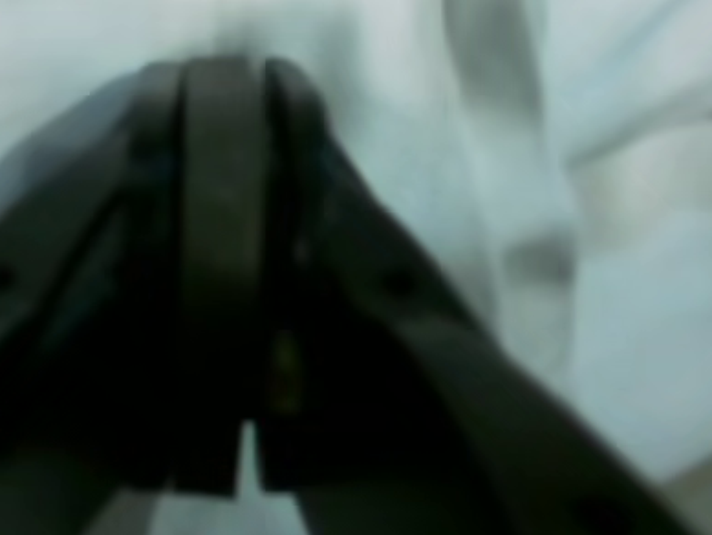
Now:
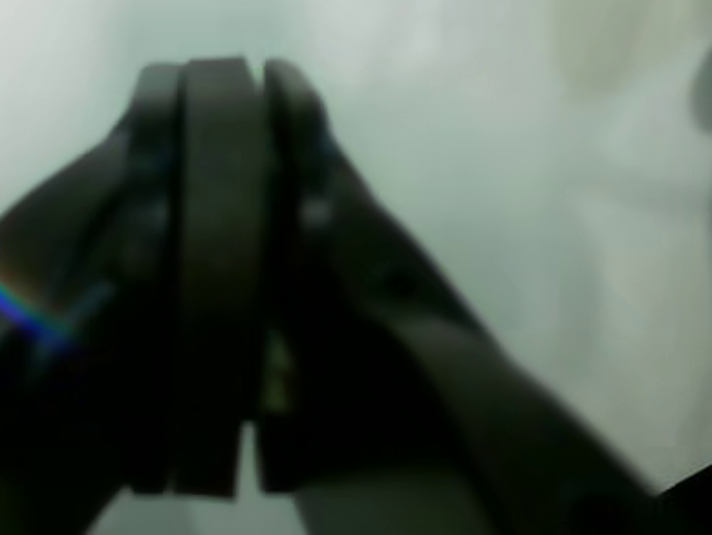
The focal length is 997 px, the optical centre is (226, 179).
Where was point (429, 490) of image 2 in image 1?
on the gripper
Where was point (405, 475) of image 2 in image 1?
on the gripper
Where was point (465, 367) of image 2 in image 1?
on the gripper
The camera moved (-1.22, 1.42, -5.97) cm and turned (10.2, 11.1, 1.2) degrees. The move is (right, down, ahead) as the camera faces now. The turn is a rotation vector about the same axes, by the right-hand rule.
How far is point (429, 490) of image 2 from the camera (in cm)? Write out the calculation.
In image 1: it moves with the camera, so can't triangulate
Depth ≈ 7.3 cm
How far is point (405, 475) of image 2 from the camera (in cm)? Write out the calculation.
In image 1: it moves with the camera, so can't triangulate
Depth ≈ 7.6 cm
